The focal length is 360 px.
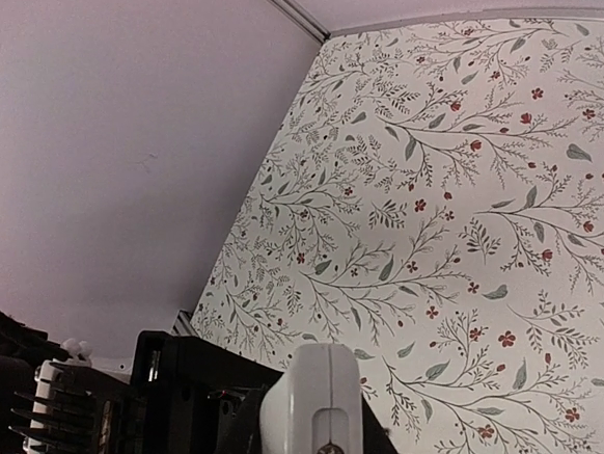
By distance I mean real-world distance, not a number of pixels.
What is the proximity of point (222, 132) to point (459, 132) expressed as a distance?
1.578 ft

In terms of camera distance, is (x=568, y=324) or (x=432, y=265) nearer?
(x=568, y=324)

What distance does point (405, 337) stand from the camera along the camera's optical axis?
0.386 metres

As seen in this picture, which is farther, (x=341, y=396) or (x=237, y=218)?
(x=237, y=218)

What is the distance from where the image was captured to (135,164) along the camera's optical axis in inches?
24.68

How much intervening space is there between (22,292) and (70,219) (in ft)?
0.611

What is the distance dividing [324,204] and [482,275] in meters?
0.278

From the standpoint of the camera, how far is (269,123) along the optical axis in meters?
0.772

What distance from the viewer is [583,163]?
291mm

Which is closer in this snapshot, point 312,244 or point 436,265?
point 436,265

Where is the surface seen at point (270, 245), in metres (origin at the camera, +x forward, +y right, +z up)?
(0.619, -0.055, -0.033)

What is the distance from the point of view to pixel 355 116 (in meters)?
0.574

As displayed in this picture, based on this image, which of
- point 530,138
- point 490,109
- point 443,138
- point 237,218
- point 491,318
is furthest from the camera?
point 237,218

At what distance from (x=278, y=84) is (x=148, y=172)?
348 mm

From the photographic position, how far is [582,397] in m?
0.226

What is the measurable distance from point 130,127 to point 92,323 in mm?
417

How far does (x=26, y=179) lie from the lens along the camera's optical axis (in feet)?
1.657

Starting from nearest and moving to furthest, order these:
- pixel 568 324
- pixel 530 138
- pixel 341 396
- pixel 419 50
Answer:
pixel 341 396 < pixel 568 324 < pixel 530 138 < pixel 419 50

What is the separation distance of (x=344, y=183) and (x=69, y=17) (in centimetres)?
57.6

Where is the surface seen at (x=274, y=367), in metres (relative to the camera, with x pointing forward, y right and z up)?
(0.513, -0.042, -0.214)

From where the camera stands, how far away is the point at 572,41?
0.323m

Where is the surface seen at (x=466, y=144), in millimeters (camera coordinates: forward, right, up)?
(407, 208, 103)

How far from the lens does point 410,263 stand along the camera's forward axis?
41.4 centimetres
